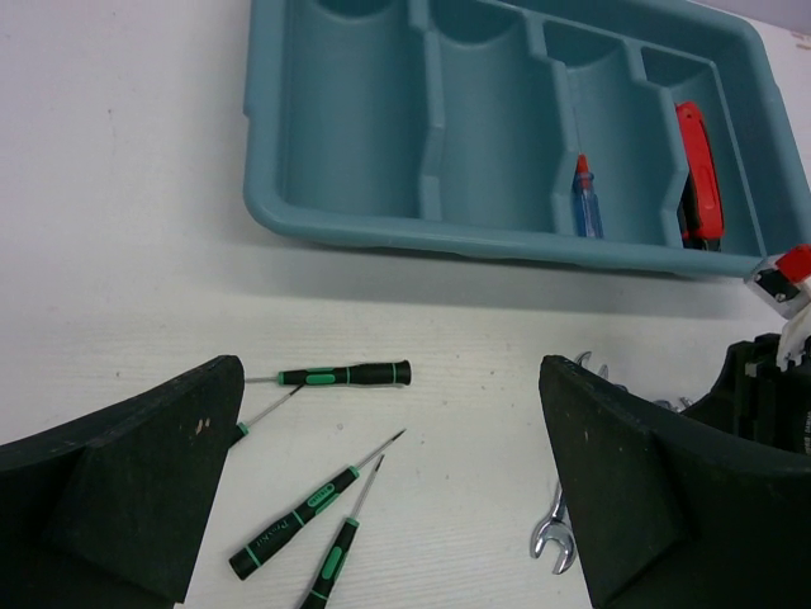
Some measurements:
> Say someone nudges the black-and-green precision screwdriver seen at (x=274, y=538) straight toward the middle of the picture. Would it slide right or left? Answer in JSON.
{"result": "right"}
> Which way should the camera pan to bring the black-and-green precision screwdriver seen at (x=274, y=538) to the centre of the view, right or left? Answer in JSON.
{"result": "left"}
